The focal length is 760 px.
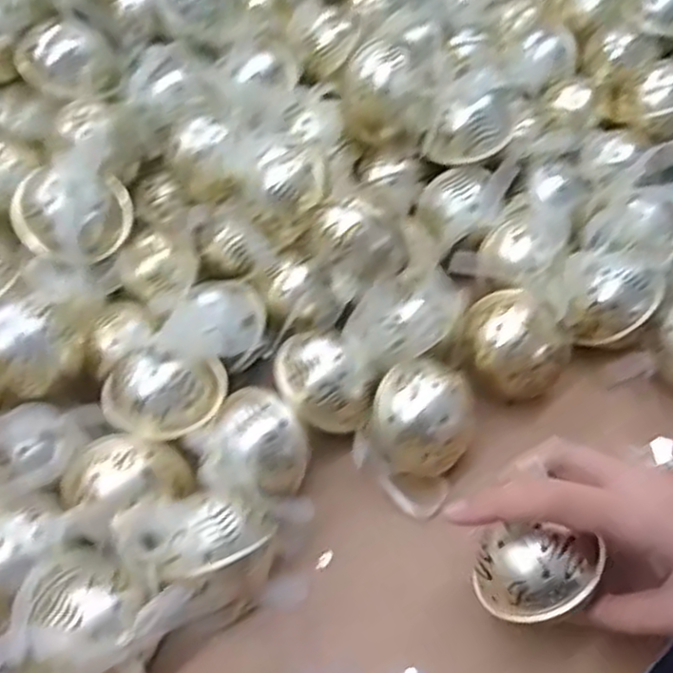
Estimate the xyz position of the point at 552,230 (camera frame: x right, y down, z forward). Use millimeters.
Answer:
(130, -62, 457)

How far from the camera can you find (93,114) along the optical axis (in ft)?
1.557

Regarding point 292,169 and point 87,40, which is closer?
point 292,169

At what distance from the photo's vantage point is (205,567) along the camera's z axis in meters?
0.333

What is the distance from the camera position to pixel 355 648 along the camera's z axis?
14.70 inches

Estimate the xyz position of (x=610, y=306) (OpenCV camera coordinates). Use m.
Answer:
(0.153, -0.016, 0.420)

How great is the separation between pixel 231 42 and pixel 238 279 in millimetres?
155

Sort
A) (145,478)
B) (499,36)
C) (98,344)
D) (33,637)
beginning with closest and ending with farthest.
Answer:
(33,637) → (145,478) → (98,344) → (499,36)

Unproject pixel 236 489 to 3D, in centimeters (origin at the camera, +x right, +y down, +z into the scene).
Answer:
(-4.8, 7.5, 36.2)

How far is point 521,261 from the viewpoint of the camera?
1.450 ft

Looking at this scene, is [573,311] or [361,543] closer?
[361,543]

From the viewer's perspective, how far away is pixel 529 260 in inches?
17.29

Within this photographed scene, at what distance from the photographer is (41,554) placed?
343 millimetres

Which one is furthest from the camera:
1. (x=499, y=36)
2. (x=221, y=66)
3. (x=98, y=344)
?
(x=499, y=36)

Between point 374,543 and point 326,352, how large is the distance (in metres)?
0.104

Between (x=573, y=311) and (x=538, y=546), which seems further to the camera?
(x=573, y=311)

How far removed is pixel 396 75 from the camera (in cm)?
46.7

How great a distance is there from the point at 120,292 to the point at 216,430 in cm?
13.5

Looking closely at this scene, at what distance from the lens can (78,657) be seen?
0.306 m

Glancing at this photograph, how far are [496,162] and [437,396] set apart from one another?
19.0cm

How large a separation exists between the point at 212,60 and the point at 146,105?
53 mm

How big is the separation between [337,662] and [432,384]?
14.9 centimetres

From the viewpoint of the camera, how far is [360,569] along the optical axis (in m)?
0.382
